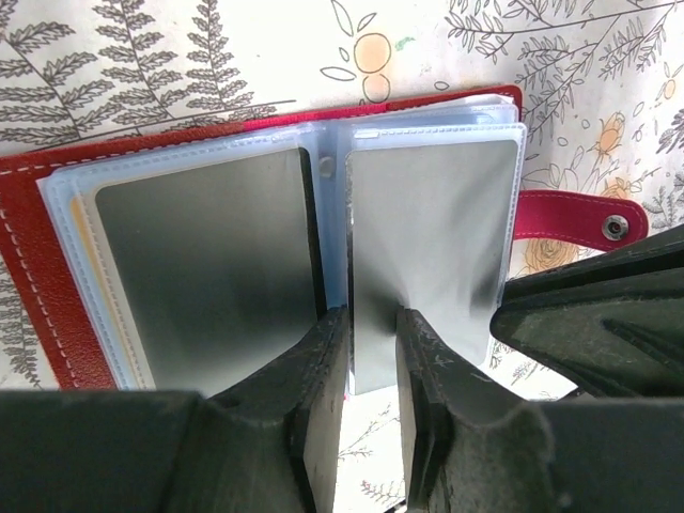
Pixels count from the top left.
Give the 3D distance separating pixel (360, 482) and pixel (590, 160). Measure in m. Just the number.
0.18
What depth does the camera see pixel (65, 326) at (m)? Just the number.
0.12
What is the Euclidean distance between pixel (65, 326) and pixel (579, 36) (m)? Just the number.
0.20
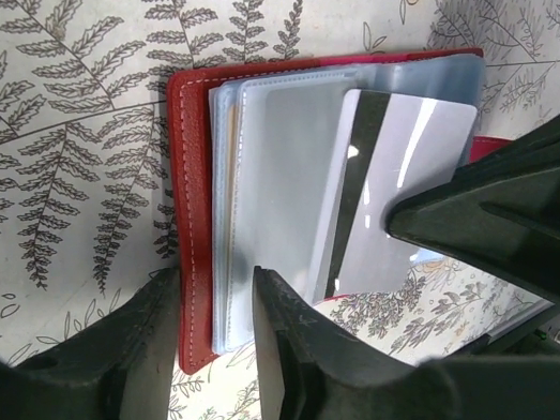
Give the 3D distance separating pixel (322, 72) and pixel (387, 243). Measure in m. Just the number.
0.08
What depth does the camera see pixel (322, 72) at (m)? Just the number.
0.15
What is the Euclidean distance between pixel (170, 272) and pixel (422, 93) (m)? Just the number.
0.12
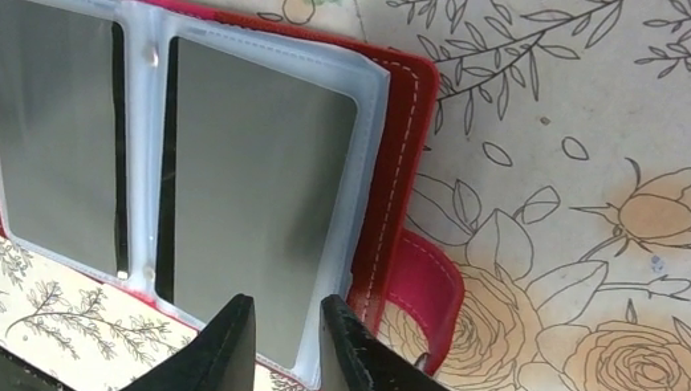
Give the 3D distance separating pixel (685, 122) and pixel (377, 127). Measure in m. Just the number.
0.06
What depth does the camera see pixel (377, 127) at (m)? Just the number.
0.13
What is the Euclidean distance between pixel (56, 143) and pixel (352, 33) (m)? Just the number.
0.10
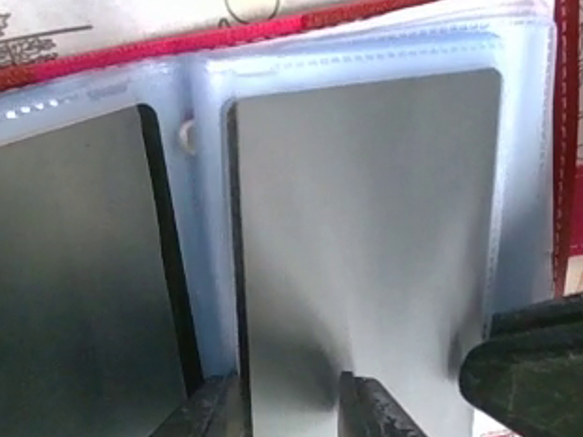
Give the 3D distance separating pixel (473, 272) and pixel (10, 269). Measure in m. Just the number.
0.09
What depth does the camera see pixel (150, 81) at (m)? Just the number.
0.13
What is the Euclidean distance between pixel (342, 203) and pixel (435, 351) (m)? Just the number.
0.04
